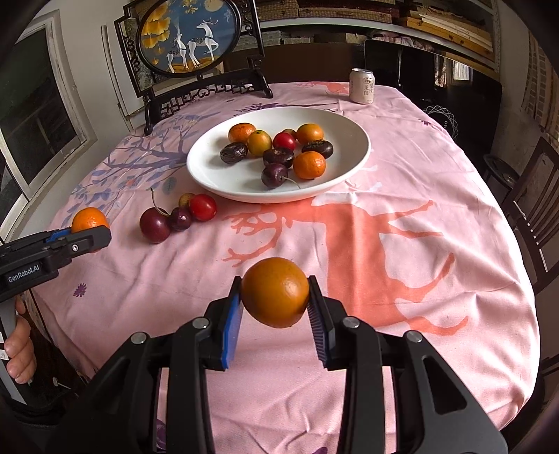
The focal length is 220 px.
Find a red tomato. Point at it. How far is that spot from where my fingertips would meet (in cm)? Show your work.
Where the fingertips would meet: at (278, 287), depth ~ 12.9 cm
Red tomato: at (202, 207), depth ~ 22.2 cm
Ahead = object depth - fingertip depth = 22.2 - 12.9 = 9.3 cm
Right of the fingertips ~ -8.0 cm
Down from the fingertips ~ -5.9 cm
Straight-line distance = sqrt(ahead**2 + right**2 + down**2) = sqrt(9.3**2 + (-8.0)**2 + (-5.9)**2) = 13.6 cm
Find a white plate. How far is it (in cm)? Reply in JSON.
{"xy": [237, 182], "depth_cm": 26.3}
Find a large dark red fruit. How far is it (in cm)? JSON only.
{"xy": [154, 226], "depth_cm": 20.4}
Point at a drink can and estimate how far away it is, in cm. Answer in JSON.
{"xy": [362, 79], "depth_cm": 39.4}
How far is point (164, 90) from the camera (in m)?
1.147
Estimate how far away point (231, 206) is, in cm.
24.2
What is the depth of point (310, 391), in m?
0.111
